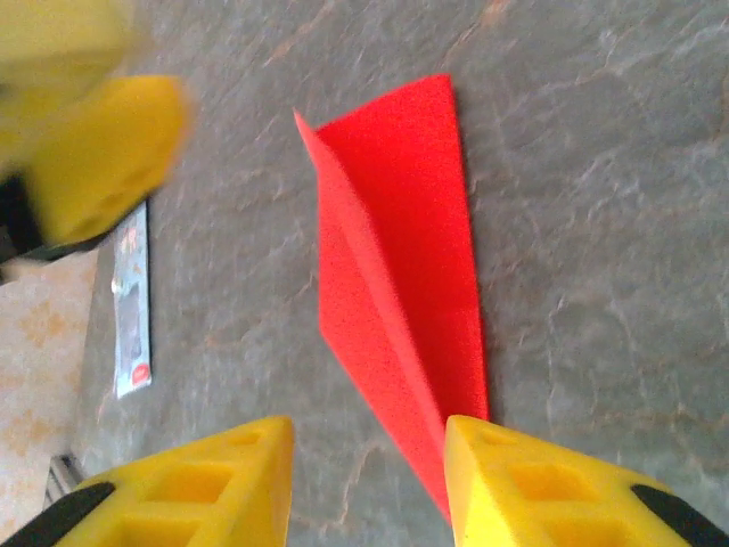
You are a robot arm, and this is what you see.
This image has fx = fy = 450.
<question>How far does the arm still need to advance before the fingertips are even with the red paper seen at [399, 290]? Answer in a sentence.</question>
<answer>Counting only the direction the gripper points, the red paper seen at [399, 290] is ahead of the jaw tips by 4.0 in.</answer>
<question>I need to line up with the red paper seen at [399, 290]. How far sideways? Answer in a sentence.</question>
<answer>The lateral move that lines the hand up with the red paper seen at [399, 290] is 0.5 in right.</answer>
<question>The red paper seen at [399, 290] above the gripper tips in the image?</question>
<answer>Yes.</answer>
